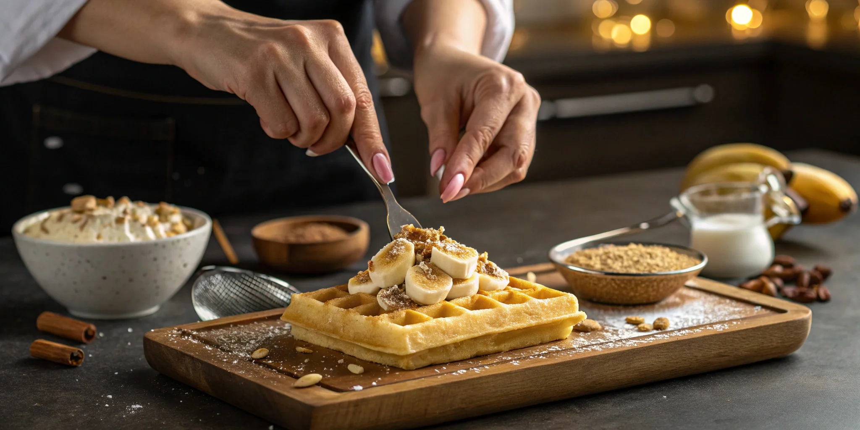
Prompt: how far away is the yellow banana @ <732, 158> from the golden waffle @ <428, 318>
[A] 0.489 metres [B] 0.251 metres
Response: A

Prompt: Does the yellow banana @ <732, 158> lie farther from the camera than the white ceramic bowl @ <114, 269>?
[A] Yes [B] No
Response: A

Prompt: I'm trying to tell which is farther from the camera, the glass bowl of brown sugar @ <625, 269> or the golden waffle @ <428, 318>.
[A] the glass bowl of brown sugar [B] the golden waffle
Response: A

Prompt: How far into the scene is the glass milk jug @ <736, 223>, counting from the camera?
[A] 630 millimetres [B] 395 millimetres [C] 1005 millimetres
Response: C

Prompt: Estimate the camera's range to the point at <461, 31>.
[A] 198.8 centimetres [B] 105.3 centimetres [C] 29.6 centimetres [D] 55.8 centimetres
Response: B

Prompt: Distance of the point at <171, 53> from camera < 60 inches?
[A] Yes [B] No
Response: A

